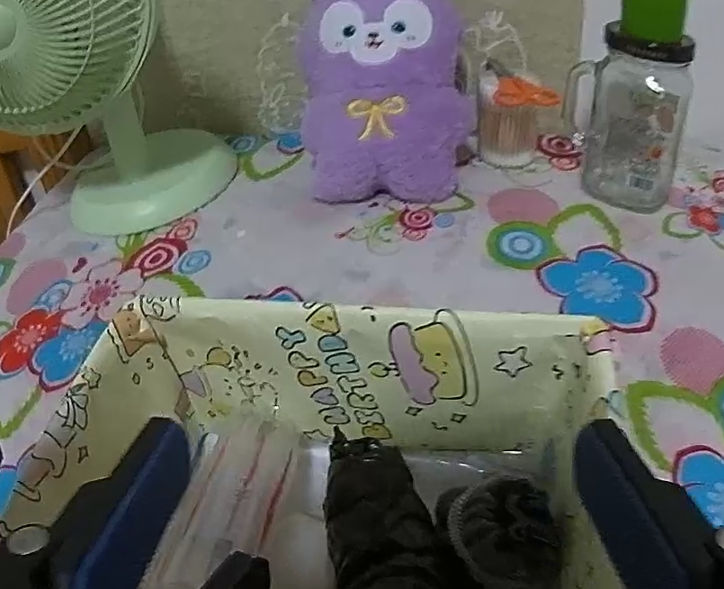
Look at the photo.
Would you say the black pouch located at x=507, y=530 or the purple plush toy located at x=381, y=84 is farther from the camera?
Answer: the purple plush toy
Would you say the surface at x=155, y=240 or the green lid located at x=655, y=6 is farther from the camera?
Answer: the surface at x=155, y=240
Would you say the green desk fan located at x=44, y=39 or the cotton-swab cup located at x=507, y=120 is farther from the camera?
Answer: the cotton-swab cup
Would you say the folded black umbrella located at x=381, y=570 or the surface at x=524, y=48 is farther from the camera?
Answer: the surface at x=524, y=48
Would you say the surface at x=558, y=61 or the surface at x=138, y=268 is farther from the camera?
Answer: the surface at x=558, y=61
